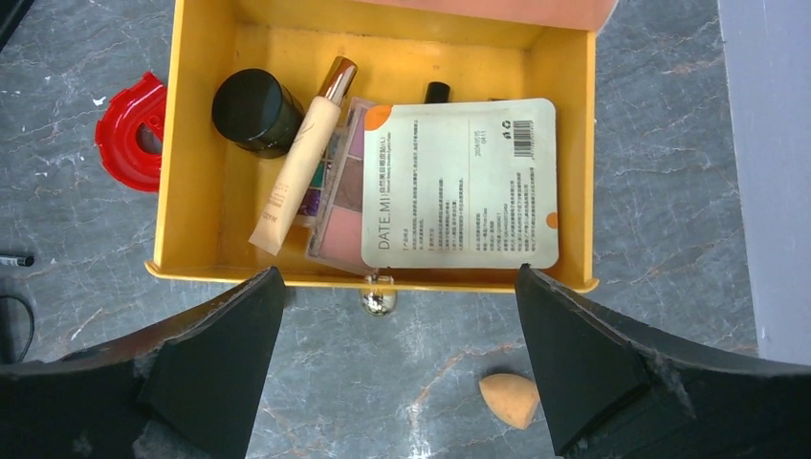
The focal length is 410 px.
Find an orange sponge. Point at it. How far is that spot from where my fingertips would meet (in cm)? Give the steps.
Where the fingertips would meet: at (399, 277), depth ≈ 15.0 cm
Orange sponge: at (509, 399), depth ≈ 33.3 cm
Forward = object depth - fingertip depth = 33.3 - 15.0 = 18.3 cm
Right of the fingertips ≈ 8.7 cm
Down from the fingertips ≈ 12.0 cm
Distance = sqrt(forward^2 + right^2 + down^2) = sqrt(18.3^2 + 8.7^2 + 12.0^2) = 23.5 cm
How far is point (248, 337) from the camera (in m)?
0.12
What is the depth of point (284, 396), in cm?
35.0
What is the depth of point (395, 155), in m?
0.25
